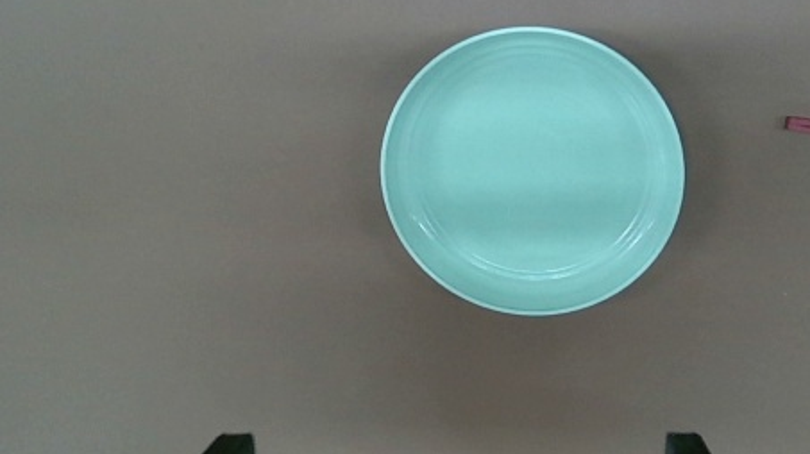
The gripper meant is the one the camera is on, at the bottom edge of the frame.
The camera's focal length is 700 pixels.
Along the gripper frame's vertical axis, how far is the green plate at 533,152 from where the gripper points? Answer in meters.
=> For the arm to point straight at the green plate at 533,152, its up/down shift in gripper coordinates is 0.06m up.
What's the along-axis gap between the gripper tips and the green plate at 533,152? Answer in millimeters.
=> The along-axis distance from the fingertips to the green plate at 533,152 works out to 307mm.
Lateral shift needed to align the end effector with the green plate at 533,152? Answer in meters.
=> The lateral offset of the green plate at 533,152 from the gripper fingertips is 0.03m to the right.
